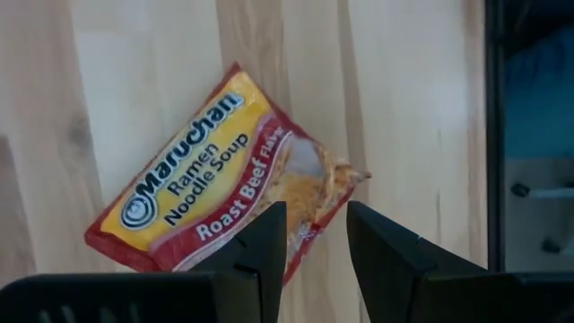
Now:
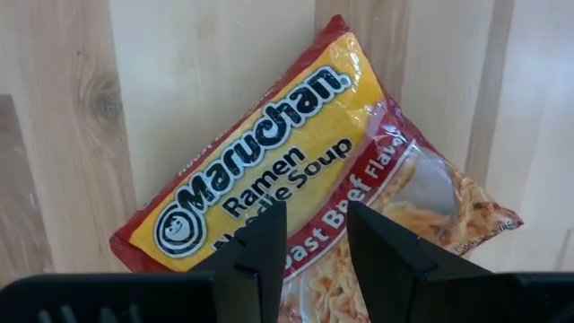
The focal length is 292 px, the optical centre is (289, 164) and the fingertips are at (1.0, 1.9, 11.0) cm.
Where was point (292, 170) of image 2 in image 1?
[211, 158]
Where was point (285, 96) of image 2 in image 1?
[204, 113]
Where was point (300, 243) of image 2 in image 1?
[226, 212]
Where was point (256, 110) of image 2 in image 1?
[186, 125]
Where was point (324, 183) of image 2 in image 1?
[236, 166]
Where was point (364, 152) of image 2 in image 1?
[257, 141]
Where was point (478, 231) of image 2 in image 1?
[342, 185]
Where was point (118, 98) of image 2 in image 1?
[88, 130]
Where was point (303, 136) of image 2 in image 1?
[216, 136]
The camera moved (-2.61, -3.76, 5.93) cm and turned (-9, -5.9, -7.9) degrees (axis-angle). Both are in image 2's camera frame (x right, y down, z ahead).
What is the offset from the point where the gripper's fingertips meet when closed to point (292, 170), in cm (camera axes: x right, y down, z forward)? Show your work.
Match in image 1: (211, 158)
Lens distortion: small
With the camera's turn undone = (211, 158) rotated by (9, 5.9, 7.9) degrees = (246, 104)
Parallax in y = 104 − 170 = -66 px
Pixels from centre = 104 − 164 = -60 px
Depth = (focal length × move down − pixels from centre × move ahead) ÷ parallax = (292 × (-3.76) − (-60) × 5.93) ÷ (-66) = (-1097.92 − (-355.8)) ÷ (-66) = -742.12 ÷ (-66) = 11.2 cm
Right of the camera = (x − centre x) × depth ÷ focal length = (292 − 289) × 11.2 ÷ 292 = 0.1 cm
Down from the camera = (y − centre y) × depth ÷ focal length = (170 − 164) × 11.2 ÷ 292 = 0.2 cm
Offset = (right, down, depth) − fingertips = (0.1, 0.2, 11.2) − (1.0, 1.9, 11.0) = (-0.9, -1.7, 0.2) cm
Would the fingertips close on that exact spot? maybe
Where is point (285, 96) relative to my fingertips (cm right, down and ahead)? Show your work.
Match in image 1: (204, 113)
Lens distortion: small
With the camera's turn undone = (204, 113) rotated by (9, 5.9, 7.9) degrees = (244, 56)
Parallax in x = 244 − 285 = -41 px
Pixels from centre = 244 − 289 = -45 px
Depth = (focal length × move right − pixels from centre × move ahead) ÷ parallax = (292 × (-2.61) − (-45) × 5.93) ÷ (-41) = (-762.12 − (-266.85)) ÷ (-41) = -495.27 ÷ (-41) = 12.1 cm
Right of the camera = (x − centre x) × depth ÷ focal length = (285 − 289) × 12.1 ÷ 292 = -0.2 cm
Down from the camera = (y − centre y) × depth ÷ focal length = (96 − 164) × 12.1 ÷ 292 = -2.8 cm
Offset = (right, down, depth) − fingertips = (-0.2, -2.8, 12.1) − (1.0, 1.9, 11.0) = (-1.2, -4.7, 1.1) cm
Would the fingertips close on that exact spot? no
